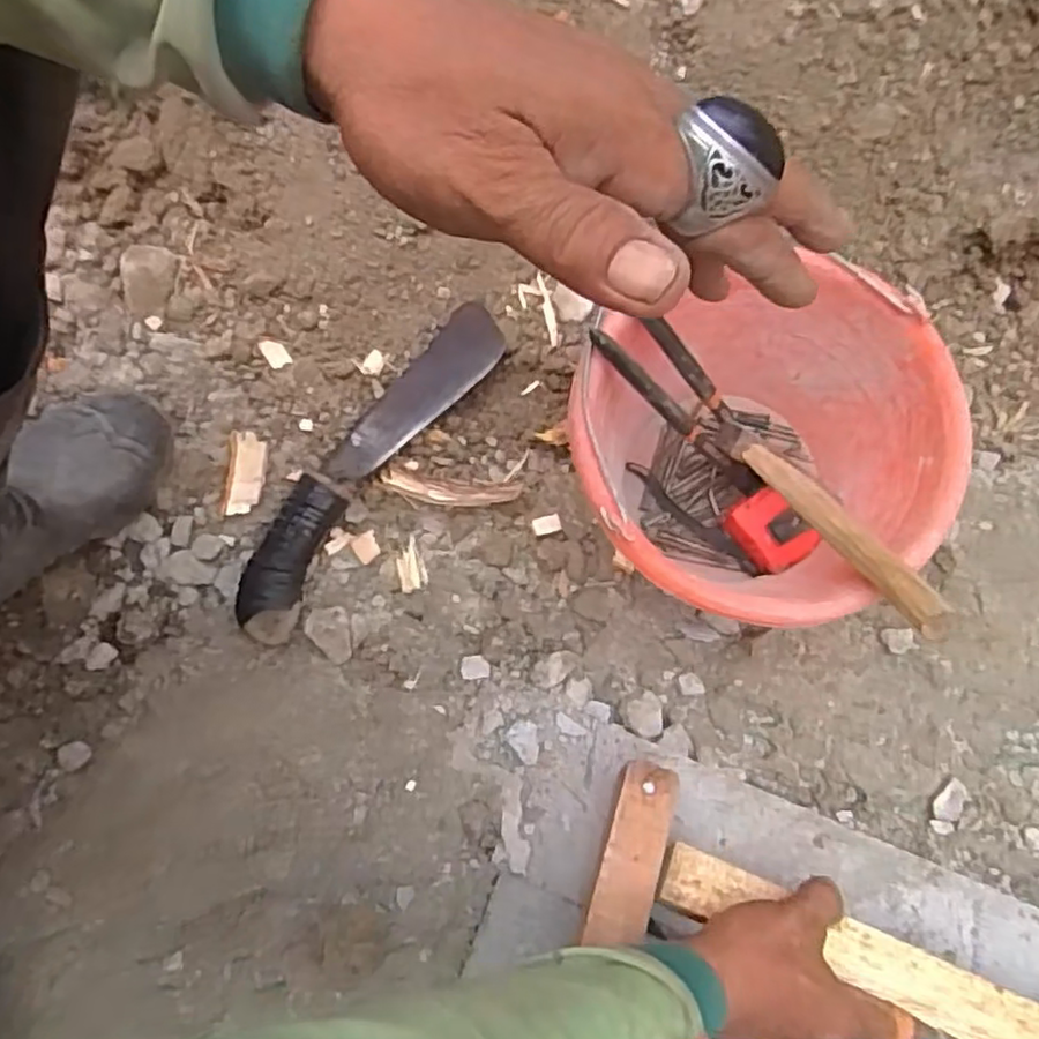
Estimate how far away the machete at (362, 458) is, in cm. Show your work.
Opposite edges: (485, 307), (242, 627)
Real span ≈ 32.2 cm
Span in the image = √((485 − 242)² + (627 − 307)²) = 402 px
Focal length ≈ 780 px
Depth = focal length × real span ÷ span in the image = 780 × 32.2 ÷ 402 = 62.5 cm
